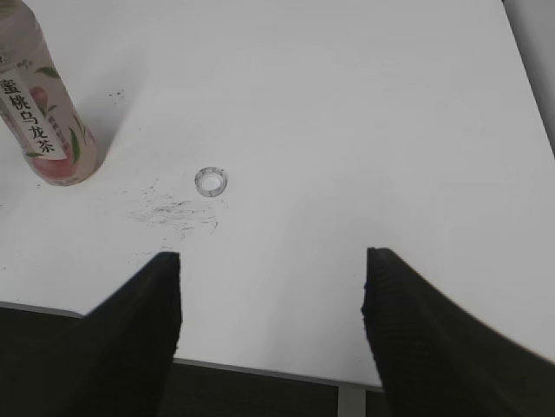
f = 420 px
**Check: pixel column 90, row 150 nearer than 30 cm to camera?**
no

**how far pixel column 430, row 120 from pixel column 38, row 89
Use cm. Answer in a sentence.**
Pixel column 38, row 89 lies at a distance from pixel column 430, row 120 of about 39.3 cm.

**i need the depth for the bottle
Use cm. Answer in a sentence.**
The camera sees the bottle at a depth of 36.3 cm.

